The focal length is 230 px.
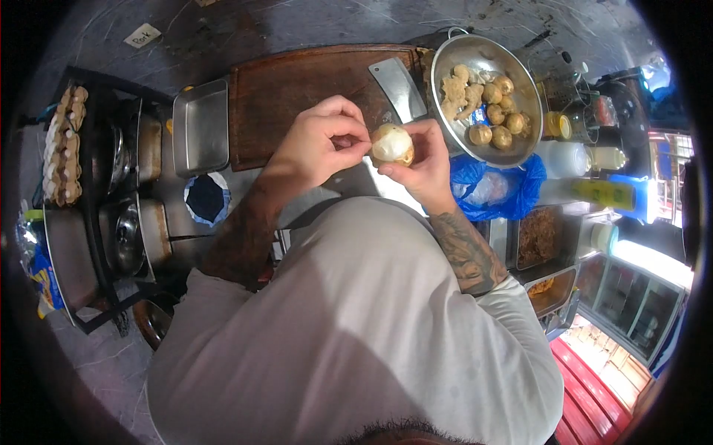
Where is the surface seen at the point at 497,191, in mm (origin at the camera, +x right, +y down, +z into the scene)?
(386, -59, 527)

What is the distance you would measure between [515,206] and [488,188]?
0.092 m

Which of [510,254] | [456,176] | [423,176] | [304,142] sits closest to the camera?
[304,142]

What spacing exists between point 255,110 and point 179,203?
38.3cm

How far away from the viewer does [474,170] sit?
423 mm

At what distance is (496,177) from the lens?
533 millimetres

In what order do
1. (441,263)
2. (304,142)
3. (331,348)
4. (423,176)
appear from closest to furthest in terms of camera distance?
(331,348)
(304,142)
(423,176)
(441,263)

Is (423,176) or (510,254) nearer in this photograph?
(423,176)

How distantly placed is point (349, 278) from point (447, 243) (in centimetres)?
17.8

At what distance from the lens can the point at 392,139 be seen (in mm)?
255

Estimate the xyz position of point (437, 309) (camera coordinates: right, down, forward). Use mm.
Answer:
(93, 108, 228)

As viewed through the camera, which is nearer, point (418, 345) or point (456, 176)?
point (418, 345)

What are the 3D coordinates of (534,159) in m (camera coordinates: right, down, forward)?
(0.449, -0.135, 0.425)

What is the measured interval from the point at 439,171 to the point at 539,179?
0.396 meters

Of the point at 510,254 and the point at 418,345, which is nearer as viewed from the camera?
the point at 418,345

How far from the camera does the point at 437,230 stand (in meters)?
0.335

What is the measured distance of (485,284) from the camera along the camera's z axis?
0.323m

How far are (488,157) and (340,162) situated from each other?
0.465m

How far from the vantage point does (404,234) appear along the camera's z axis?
0.324 m

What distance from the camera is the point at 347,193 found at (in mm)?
582

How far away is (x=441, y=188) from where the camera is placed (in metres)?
0.288

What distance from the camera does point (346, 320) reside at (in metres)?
0.202

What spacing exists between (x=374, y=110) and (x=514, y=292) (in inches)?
19.32
